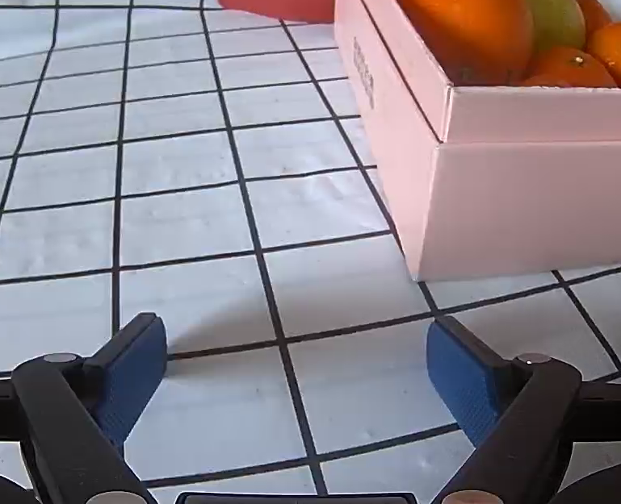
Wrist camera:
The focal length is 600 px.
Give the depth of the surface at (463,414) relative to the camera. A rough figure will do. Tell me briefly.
12 centimetres from the camera.
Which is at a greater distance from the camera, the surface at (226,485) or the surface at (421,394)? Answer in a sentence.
The surface at (421,394) is further away.
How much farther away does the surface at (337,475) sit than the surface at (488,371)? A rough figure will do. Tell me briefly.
By about 3 centimetres.
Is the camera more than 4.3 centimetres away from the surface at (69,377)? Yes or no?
yes
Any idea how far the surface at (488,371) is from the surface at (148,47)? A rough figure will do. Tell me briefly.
Around 28 centimetres, point to point.
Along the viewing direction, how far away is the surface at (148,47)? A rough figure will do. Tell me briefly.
32 centimetres or so.
